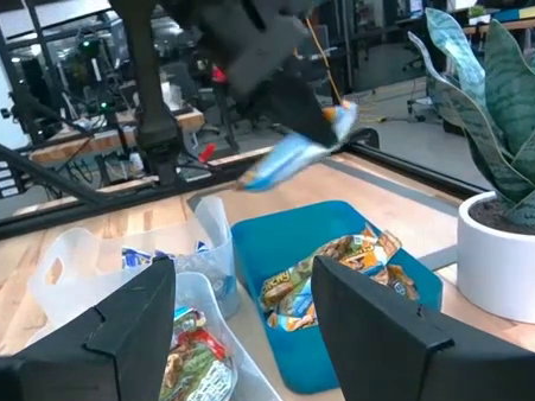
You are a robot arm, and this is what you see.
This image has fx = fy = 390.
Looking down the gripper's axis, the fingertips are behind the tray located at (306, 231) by 289 millimetres.
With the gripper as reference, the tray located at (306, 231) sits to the right.
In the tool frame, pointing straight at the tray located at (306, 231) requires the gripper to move down.
